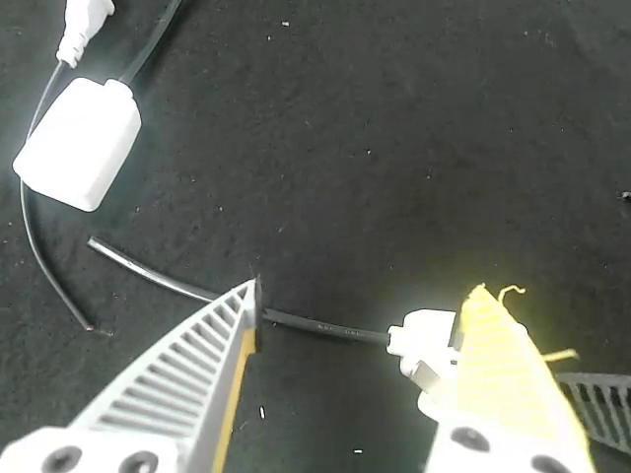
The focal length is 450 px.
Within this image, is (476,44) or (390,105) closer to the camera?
(390,105)

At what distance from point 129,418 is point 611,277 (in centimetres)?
23.3

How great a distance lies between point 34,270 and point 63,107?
0.219ft

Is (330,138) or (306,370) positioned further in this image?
(330,138)

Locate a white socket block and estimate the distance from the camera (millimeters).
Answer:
[79, 143], 180 millimeters

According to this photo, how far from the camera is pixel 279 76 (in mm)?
231

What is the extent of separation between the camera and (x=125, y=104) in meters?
0.191

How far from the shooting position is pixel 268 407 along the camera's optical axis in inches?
7.05

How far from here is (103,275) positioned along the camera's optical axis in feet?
0.604

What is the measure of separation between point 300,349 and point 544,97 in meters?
0.198

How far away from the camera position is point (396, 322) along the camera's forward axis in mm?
199

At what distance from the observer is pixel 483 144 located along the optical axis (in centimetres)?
23.8

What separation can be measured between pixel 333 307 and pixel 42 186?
0.422ft

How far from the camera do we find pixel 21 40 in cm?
21.0

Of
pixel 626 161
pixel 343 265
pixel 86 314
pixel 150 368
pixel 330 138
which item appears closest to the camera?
pixel 150 368

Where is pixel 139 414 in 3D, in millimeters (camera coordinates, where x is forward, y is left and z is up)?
(82, 30, -33)

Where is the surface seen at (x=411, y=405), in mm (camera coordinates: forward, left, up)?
(188, -45, -73)

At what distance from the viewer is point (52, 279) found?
0.179m
